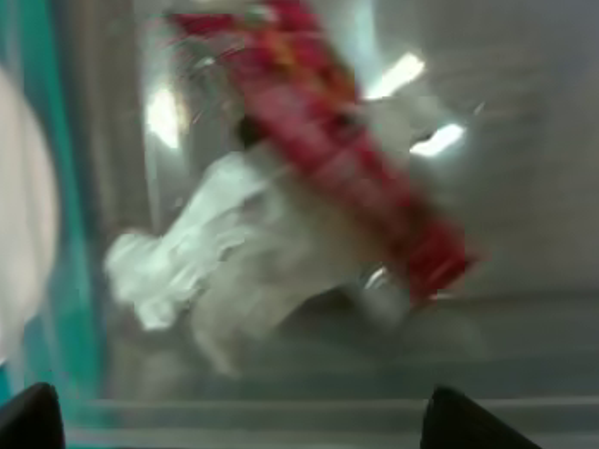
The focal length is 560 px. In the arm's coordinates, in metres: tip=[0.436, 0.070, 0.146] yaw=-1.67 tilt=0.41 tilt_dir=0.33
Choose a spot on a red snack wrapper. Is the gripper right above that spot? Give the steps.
Red snack wrapper: pixel (331, 136)
Spot straight below the gripper: (288, 302)
Offset right in the picture ≈ 0.014 m
Offset up in the picture ≈ 0.053 m
Picture right, in the arm's axes = (cos(yaw), sin(yaw)) = (cos(-1.67), sin(-1.67)) = (-0.099, -0.995)
Picture up, in the arm's axes = (-sin(yaw), cos(yaw)) = (0.995, -0.099)
Move = offset right * picture right + offset up * picture up = 0.014 * (-0.099, -0.995) + 0.053 * (0.995, -0.099) = (0.051, -0.019) m
New position = tip + move = (0.436, 0.070) + (0.051, -0.019) = (0.487, 0.051) m
Length of the move = sqrt(0.051^2 + (-0.019)^2) = 0.054 m
Lined up (within 0.02 m)? 0.054 >= 0.02, so no
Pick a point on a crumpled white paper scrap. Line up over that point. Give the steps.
Crumpled white paper scrap: pixel (212, 272)
Spot straight below the gripper: (288, 302)
Offset right in the picture ≈ -0.025 m
Offset up in the picture ≈ 0.009 m
Picture right, in the arm's axes = (cos(yaw), sin(yaw)) = (cos(-1.67), sin(-1.67)) = (-0.099, -0.995)
Picture up, in the arm's axes = (-sin(yaw), cos(yaw)) = (0.995, -0.099)
Move = offset right * picture right + offset up * picture up = -0.025 * (-0.099, -0.995) + 0.009 * (0.995, -0.099) = (0.011, 0.024) m
New position = tip + move = (0.436, 0.070) + (0.011, 0.024) = (0.447, 0.094) m
Length of the move = sqrt(0.011^2 + 0.024^2) = 0.026 m
Lined up already (within 0.02 m)? 0.026 >= 0.02, so no
